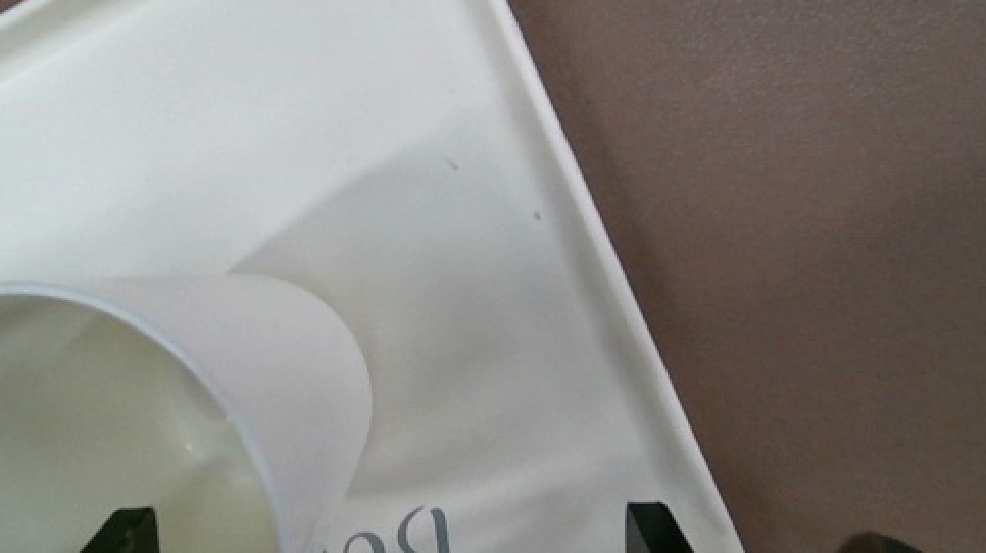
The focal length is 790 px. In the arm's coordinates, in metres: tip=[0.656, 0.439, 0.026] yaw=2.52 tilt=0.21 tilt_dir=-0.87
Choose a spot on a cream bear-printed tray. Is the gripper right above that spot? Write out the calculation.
Cream bear-printed tray: pixel (299, 43)
Going straight down, the gripper lands at: (419, 473)
Offset right in the picture ~ -0.026 m
Offset up in the picture ~ 0.102 m
Picture right, in the arm's axes = (cos(yaw), sin(yaw)) = (cos(2.52), sin(2.52)) = (-0.813, 0.582)
Picture up, in the arm's axes = (-sin(yaw), cos(yaw)) = (-0.582, -0.813)
Move = offset right * picture right + offset up * picture up = -0.026 * (-0.813, 0.582) + 0.102 * (-0.582, -0.813) = (-0.038, -0.098) m
Goal = tip + move = (0.656, 0.439) + (-0.038, -0.098) = (0.618, 0.341) m
Distance to move = sqrt((-0.038)**2 + (-0.098)**2) = 0.105 m
Lined up (within 0.02 m)? 0.105 >= 0.02, so no
